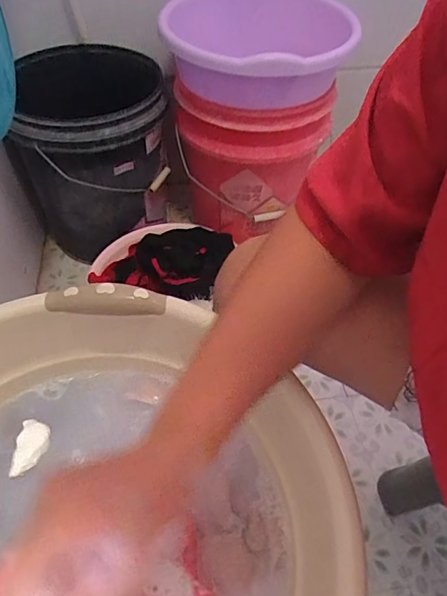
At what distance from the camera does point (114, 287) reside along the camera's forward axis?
44.9 cm

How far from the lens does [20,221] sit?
94.5 centimetres

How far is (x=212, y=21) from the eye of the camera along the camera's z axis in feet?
2.878

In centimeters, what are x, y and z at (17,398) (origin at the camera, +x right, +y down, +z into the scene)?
(-21.7, 10.6, 49.0)

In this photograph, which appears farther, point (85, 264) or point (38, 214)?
point (85, 264)

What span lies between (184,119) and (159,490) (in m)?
0.746

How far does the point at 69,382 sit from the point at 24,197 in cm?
56.1

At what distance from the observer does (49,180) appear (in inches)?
36.18

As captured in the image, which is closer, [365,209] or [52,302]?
[365,209]

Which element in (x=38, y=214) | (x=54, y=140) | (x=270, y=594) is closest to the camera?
(x=270, y=594)

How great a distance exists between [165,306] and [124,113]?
1.642 feet

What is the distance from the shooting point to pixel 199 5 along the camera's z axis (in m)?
0.854

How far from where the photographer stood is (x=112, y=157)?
849 mm

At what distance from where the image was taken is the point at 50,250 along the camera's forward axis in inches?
44.50

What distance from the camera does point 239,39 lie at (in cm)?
92.5

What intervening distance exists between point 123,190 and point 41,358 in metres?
0.524

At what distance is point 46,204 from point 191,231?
0.305 meters

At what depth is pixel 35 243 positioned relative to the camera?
0.987m

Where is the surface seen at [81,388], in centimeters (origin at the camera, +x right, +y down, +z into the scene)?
(-15.4, 9.8, 50.1)

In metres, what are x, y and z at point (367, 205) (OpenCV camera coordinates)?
(0.089, -0.057, 0.280)

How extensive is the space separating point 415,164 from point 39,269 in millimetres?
943

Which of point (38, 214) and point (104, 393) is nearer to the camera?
point (104, 393)

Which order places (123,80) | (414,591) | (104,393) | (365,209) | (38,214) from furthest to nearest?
(123,80)
(38,214)
(414,591)
(104,393)
(365,209)
